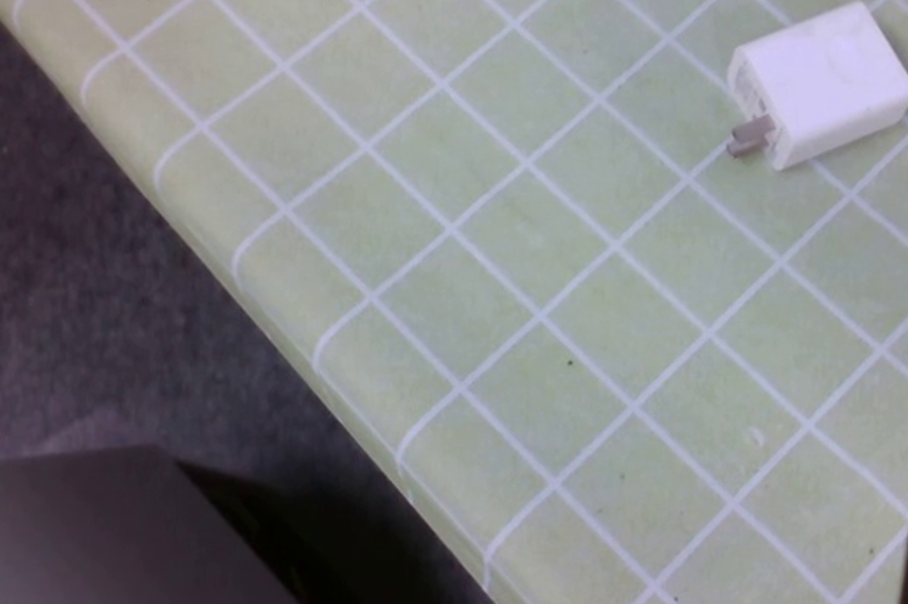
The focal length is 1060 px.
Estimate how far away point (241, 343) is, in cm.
107.3
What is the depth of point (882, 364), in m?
0.382
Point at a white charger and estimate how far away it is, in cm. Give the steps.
Location: (822, 83)
Endpoints: (789, 28), (837, 148)
Apparent size = sqrt((837 - 789)**2 + (148 - 28)**2) = 129 px
Physical size ~ 4.9 cm
Distance = focal length * physical size / apparent size = 1060 * 4.9 / 129 = 40.3 cm
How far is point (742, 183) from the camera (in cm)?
40.5
